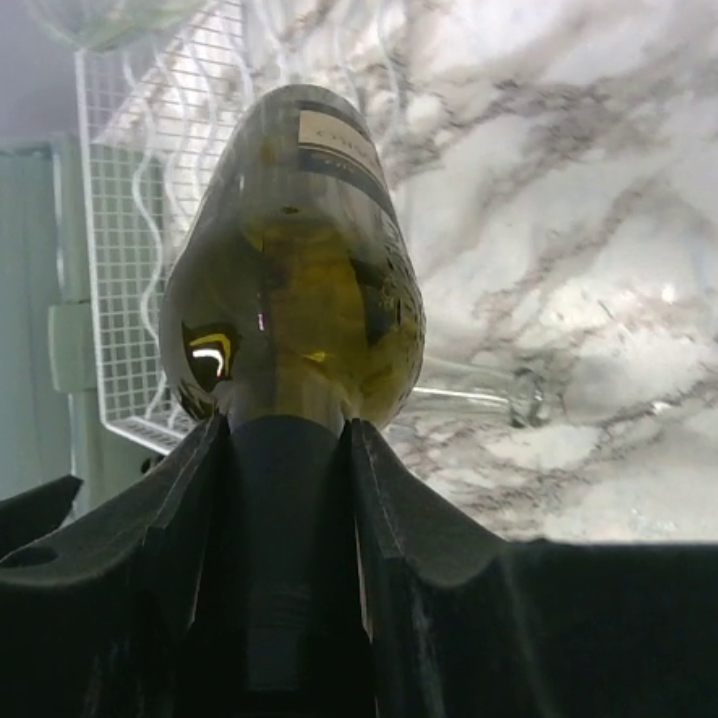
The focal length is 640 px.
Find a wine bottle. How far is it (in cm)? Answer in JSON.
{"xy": [290, 315], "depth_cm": 14.7}
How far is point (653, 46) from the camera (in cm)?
30.5
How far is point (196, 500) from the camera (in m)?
0.107
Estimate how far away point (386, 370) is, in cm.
15.9
